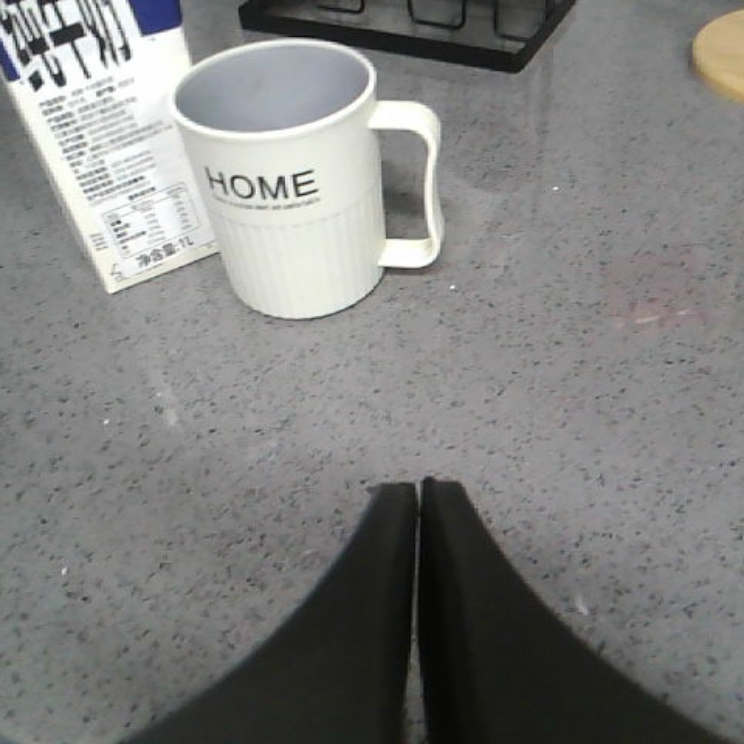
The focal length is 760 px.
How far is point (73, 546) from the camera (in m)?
0.276
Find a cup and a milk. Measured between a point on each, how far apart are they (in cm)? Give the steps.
Cup: at (289, 175), depth ≈ 29.6 cm
Milk: at (95, 138), depth ≈ 33.1 cm
Difference across the image ≈ 9.2 cm
Depth difference = 33.1 - 29.6 = 3.5 cm
Total distance = sqrt(difference across the image^2 + depth difference^2) = sqrt(9.2^2 + 3.5^2) = 9.8 cm
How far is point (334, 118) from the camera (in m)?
0.290
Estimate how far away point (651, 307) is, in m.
0.346
